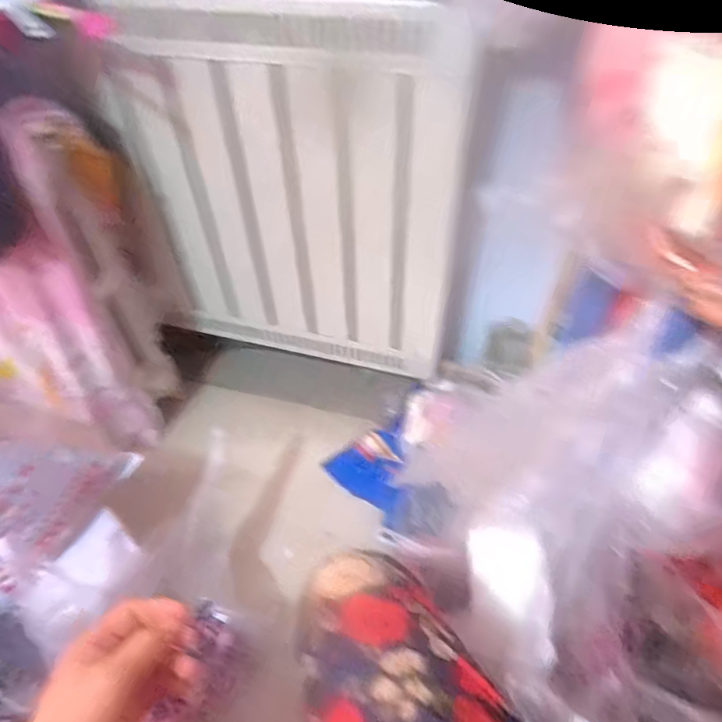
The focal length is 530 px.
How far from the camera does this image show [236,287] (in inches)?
41.53

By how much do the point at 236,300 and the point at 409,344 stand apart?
37.0 centimetres

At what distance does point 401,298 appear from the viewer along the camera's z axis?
888 millimetres

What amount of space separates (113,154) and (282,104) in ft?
0.921

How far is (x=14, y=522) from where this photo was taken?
0.660 meters

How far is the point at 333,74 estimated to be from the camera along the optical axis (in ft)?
2.252

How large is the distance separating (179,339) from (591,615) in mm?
891

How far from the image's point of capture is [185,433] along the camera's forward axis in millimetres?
1132

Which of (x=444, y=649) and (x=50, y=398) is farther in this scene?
(x=50, y=398)

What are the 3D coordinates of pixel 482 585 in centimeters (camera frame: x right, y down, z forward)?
(14.1, 26.2, 61.5)

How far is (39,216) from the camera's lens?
29.59 inches

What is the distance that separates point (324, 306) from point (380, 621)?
2.130 feet

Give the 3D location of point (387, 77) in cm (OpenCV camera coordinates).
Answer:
(3.3, -35.6, 67.0)

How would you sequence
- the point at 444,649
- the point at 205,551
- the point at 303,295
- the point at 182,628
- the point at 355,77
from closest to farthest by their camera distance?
the point at 182,628 < the point at 444,649 < the point at 355,77 < the point at 205,551 < the point at 303,295

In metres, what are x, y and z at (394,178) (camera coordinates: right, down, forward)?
(0.047, -0.262, 0.767)

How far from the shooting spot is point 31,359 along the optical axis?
3.345ft

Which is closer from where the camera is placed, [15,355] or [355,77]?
[355,77]

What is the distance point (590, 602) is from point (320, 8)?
2.284ft

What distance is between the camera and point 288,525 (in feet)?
3.345

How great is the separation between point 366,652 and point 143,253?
2.600 feet

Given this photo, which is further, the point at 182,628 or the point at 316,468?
the point at 316,468

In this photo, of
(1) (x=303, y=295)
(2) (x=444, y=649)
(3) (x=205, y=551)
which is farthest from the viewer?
(1) (x=303, y=295)

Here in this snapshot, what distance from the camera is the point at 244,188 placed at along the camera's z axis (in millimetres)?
864
